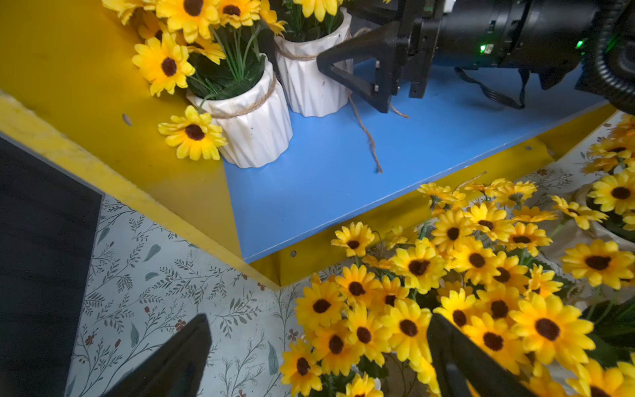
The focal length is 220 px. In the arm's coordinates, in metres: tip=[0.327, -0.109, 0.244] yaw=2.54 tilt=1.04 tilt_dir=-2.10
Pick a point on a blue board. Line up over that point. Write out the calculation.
Blue board: pixel (326, 192)
Spot straight below the gripper: (331, 334)
Error right in the picture ≈ -0.001 m
Error up in the picture ≈ 0.120 m
Picture right, in the arm's axes = (cos(yaw), sin(yaw)) = (cos(2.54), sin(2.54)) = (-0.824, 0.566)
Picture up, in the arm's axes = (-sin(yaw), cos(yaw)) = (-0.566, -0.824)
Move = error right × picture right + error up × picture up = -0.001 × (-0.824, 0.566) + 0.120 × (-0.566, -0.824) = (-0.067, -0.099) m
Target = tip + move = (0.327, -0.109) + (-0.067, -0.099) = (0.260, -0.208) m
Distance to move = √((-0.067)² + (-0.099)²) = 0.120 m
Lined up already (within 0.02 m)? 0.120 ≥ 0.02, so no
